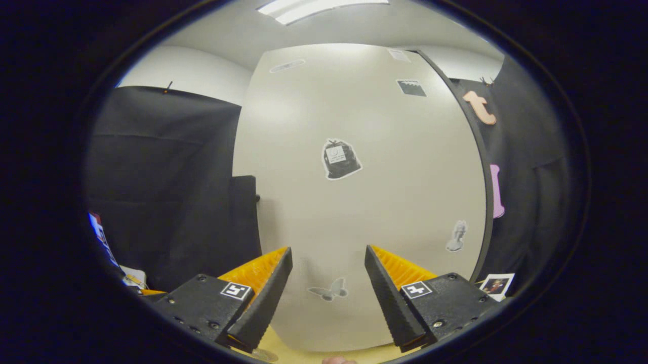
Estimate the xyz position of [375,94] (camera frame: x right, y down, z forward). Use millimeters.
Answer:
(72, -147, 188)

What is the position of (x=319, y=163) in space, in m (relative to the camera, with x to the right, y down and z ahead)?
(-0.007, -0.029, 0.184)

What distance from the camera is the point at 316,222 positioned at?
17.2 centimetres

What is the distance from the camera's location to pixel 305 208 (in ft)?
0.581

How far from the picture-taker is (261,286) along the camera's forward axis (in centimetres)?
7.8

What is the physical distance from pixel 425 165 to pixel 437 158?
2.2 centimetres

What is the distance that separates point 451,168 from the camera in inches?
6.16

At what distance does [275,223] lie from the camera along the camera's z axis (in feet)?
0.589

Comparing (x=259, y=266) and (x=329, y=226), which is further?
(x=329, y=226)

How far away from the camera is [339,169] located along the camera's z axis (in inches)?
7.03

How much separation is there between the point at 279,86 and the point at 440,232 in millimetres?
336

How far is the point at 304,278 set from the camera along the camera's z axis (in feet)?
0.528

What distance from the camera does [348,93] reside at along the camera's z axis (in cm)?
19.5

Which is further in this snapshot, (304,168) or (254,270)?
(304,168)

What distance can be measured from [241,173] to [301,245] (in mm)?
133

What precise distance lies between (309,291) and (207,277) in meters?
0.134

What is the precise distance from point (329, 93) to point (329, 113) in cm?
4.4

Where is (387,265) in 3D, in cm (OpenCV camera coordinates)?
(4.8, 7.0, 10.5)

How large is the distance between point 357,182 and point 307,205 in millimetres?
62

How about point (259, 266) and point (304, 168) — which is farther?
point (304, 168)

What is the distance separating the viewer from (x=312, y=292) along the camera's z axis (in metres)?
0.156
